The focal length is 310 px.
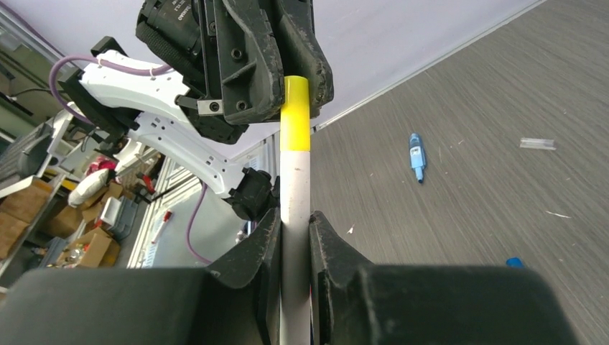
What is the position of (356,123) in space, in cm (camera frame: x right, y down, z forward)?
(13.0, -12.4, 72.7)

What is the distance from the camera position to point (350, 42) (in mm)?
732

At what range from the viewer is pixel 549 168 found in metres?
0.431

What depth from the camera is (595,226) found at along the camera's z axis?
364mm

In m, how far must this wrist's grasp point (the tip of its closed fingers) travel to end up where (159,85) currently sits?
0.299

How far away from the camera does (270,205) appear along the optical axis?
2.047 ft

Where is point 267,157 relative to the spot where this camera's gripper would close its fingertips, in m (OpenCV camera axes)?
(-0.087, -0.070, 0.698)

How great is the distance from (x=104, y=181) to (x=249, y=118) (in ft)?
12.300

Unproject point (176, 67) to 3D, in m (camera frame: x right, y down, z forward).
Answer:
(-0.108, -0.094, 0.269)

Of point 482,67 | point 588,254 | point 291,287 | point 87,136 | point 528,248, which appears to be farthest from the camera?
point 87,136

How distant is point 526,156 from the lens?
459 millimetres

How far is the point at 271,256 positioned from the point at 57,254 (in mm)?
4176

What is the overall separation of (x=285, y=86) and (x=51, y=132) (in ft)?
2.533

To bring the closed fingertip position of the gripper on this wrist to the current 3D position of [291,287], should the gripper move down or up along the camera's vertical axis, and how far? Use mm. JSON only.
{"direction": "down", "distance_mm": 24}

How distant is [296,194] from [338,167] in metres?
0.556

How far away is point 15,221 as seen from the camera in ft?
10.304

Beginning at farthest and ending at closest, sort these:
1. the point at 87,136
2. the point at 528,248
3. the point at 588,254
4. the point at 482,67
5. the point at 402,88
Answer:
the point at 87,136 → the point at 402,88 → the point at 482,67 → the point at 528,248 → the point at 588,254

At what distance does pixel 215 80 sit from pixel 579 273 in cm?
43.4

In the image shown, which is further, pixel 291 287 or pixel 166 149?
pixel 166 149

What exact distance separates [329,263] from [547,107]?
572 millimetres

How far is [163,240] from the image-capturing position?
89.6 centimetres

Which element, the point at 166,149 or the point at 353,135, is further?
the point at 353,135

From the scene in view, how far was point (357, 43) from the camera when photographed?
737mm

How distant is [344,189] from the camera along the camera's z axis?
625mm

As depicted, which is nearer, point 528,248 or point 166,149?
point 528,248

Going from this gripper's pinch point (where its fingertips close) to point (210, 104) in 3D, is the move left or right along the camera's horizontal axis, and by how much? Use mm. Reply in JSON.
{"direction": "left", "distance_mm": 51}

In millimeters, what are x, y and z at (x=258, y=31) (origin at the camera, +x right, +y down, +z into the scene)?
(-19, -65, 140)
